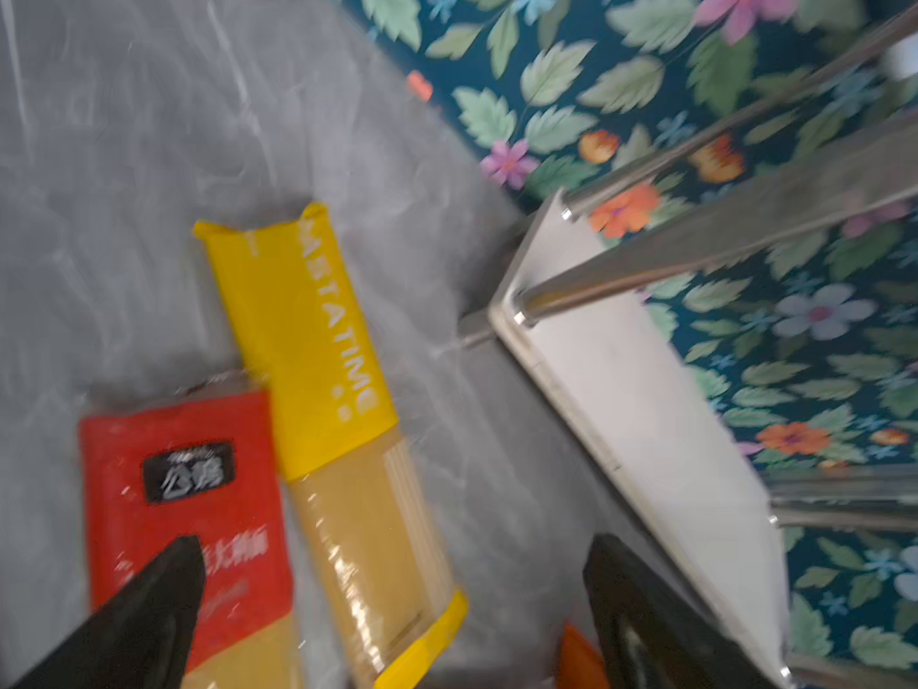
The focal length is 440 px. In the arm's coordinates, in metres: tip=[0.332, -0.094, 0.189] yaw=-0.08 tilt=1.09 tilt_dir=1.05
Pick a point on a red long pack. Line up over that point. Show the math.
Red long pack: at (187, 478)
Going straight down, the gripper lands at: (181, 550)
Error right in the image ≈ -0.010 m
Error up in the image ≈ 0.028 m
Image right, in the arm's axes = (cos(yaw), sin(yaw)) = (cos(-0.08), sin(-0.08)) = (0.997, -0.080)
Image up, in the arm's axes = (-sin(yaw), cos(yaw)) = (0.080, 0.997)
Move = error right × image right + error up × image up = -0.010 × (0.997, -0.080) + 0.028 × (0.080, 0.997) = (-0.008, 0.029) m
New position = tip + move = (0.332, -0.094) + (-0.008, 0.029) = (0.324, -0.065) m
Length of the move = √((-0.008)² + 0.029²) = 0.030 m
Lined up already (within 0.02 m)? 0.030 ≥ 0.02, so no
